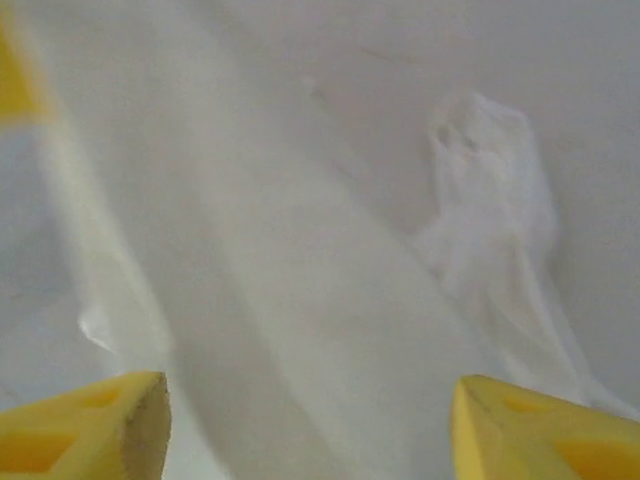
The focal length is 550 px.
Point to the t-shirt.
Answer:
(278, 274)

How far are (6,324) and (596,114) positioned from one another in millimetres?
425

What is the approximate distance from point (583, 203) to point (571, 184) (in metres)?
0.015

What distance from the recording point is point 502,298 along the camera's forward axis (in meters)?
0.255

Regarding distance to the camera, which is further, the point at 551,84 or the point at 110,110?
the point at 551,84

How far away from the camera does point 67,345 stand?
36.3 centimetres

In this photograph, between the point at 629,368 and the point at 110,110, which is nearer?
the point at 110,110

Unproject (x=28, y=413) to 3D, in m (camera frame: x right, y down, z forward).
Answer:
(-0.041, 0.024, 0.076)

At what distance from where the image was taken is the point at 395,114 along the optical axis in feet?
1.274

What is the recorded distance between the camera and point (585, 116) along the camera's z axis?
1.145 ft

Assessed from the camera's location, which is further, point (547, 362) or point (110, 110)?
point (547, 362)

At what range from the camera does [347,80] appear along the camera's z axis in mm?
419

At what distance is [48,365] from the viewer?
0.359 meters

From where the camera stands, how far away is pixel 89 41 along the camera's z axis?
0.287 ft

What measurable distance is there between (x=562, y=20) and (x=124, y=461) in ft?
1.389

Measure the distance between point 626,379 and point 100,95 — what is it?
273 millimetres

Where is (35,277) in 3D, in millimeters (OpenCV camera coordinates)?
(-212, 28, 400)

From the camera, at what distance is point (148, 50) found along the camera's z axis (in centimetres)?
9.6
